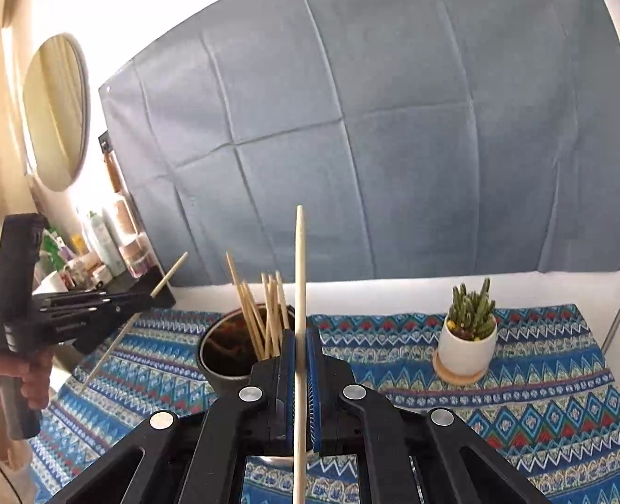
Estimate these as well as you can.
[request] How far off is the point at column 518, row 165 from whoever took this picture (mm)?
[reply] Looks like 357 millimeters.
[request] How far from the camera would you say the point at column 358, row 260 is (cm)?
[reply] The camera is 53.8 centimeters from the point at column 358, row 260.
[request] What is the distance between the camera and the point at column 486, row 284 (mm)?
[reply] Roughly 296 millimeters from the viewpoint.
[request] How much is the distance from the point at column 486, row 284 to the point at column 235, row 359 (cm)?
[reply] 30.2 centimeters
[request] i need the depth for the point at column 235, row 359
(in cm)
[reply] That's 28.1 centimeters.
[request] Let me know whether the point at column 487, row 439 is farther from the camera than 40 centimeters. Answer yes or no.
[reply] no
